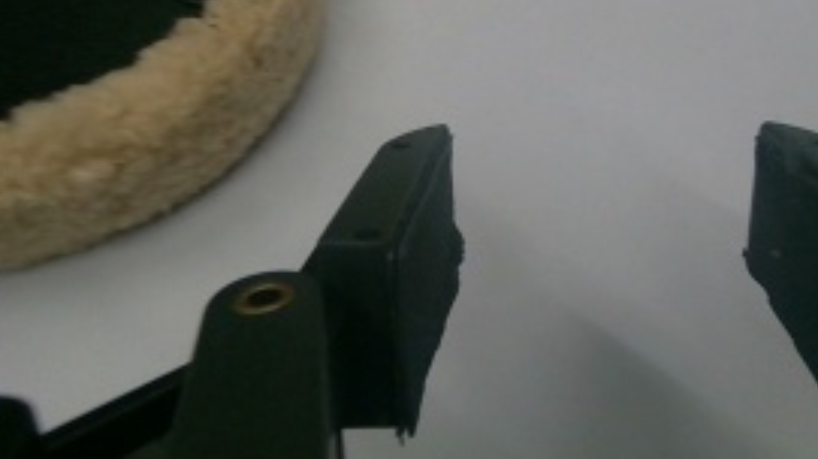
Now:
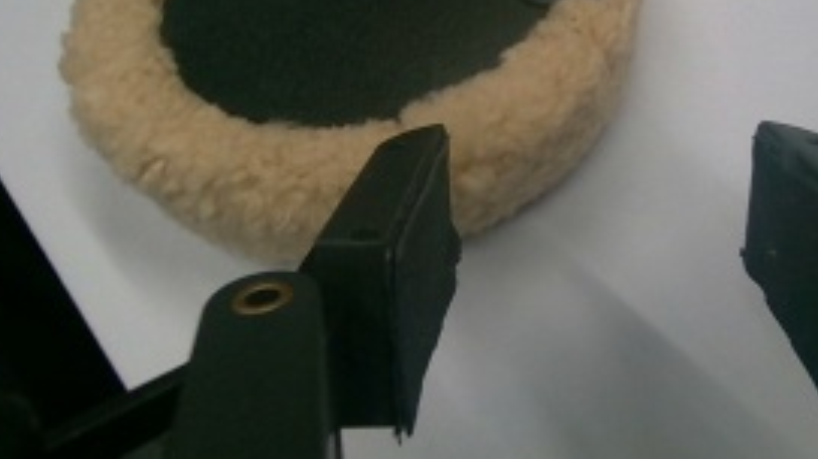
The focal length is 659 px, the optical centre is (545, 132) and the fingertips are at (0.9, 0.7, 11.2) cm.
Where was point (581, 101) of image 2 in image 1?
[212, 91]
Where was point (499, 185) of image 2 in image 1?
[124, 177]
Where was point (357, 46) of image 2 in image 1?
out of view
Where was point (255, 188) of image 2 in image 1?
out of view
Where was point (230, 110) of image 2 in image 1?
out of view
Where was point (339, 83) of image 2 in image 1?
out of view
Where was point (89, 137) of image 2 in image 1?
out of view
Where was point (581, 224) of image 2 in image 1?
[260, 213]
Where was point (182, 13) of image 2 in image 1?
out of view
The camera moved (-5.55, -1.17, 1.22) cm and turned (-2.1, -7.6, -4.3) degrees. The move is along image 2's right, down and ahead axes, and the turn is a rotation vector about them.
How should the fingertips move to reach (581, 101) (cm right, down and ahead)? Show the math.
Match in image 1: (212, 91)
Lens distortion: small
Corrected for the turn = (212, 91) rotated by (2.1, 7.6, 4.3) degrees = (319, 49)
Parallax in x = 319 - 581 = -262 px
Pixels from centre = 319 - 545 = -226 px
Depth = (focal length * move right - pixels from centre * move ahead) / parallax = (659 * (-5.55) - (-226) * 1.22) / (-262) = (-3657.45 - (-275.72)) / (-262) = -3381.73 / (-262) = 12.9 cm
Right of the camera = (x - centre x) * depth / focal length = (581 - 545) * 12.9 / 659 = 0.7 cm
Down from the camera = (y - centre y) * depth / focal length = (101 - 132) * 12.9 / 659 = -0.6 cm
Offset = (right, down, depth) - fingertips = (0.7, -0.6, 12.9) - (0.9, 0.7, 11.2) = (-0.2, -1.3, 1.7) cm
Would the fingertips close on that exact spot? no
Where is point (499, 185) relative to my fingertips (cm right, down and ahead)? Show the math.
Match in image 1: (124, 177)
Lens distortion: small
Corrected for the turn = (124, 177) rotated by (2.1, 7.6, 4.3) degrees = (237, 124)
Parallax in x = 237 - 499 = -262 px
Pixels from centre = 237 - 545 = -308 px
Depth = (focal length * move right - pixels from centre * move ahead) / parallax = (659 * (-5.55) - (-308) * 1.22) / (-262) = (-3657.45 - (-375.76)) / (-262) = -3281.69 / (-262) = 12.5 cm
Right of the camera = (x - centre x) * depth / focal length = (499 - 545) * 12.5 / 659 = -0.9 cm
Down from the camera = (y - centre y) * depth / focal length = (185 - 132) * 12.5 / 659 = 1.0 cm
Offset = (right, down, depth) - fingertips = (-0.9, 1.0, 12.5) - (0.9, 0.7, 11.2) = (-1.8, 0.3, 1.3) cm
Would the fingertips close on that exact spot? maybe
